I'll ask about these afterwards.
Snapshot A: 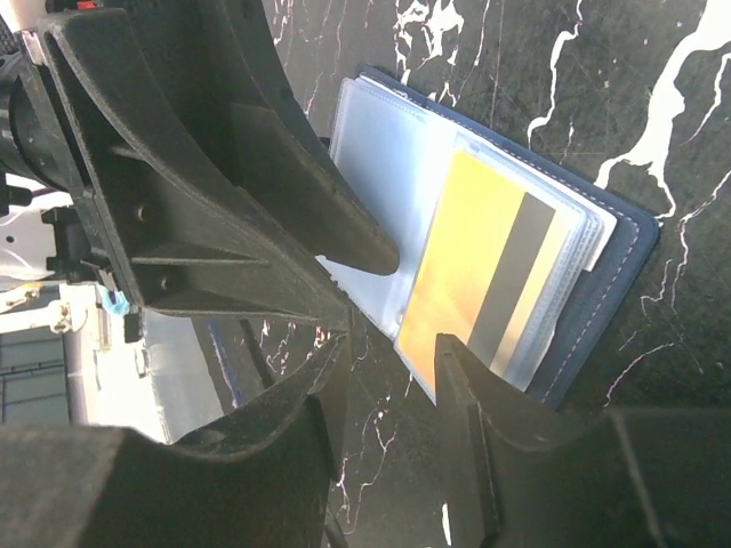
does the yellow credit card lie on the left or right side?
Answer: right
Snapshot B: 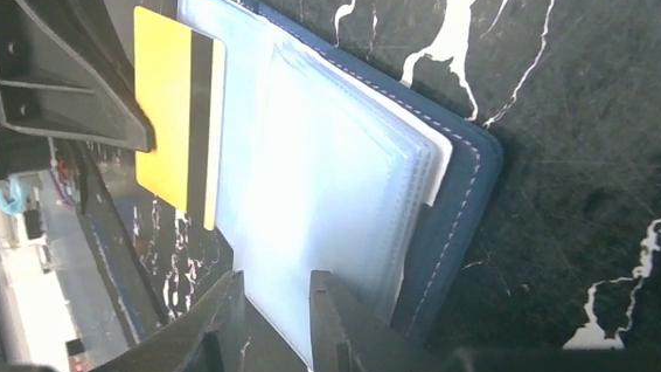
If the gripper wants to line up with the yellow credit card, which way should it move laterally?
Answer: left
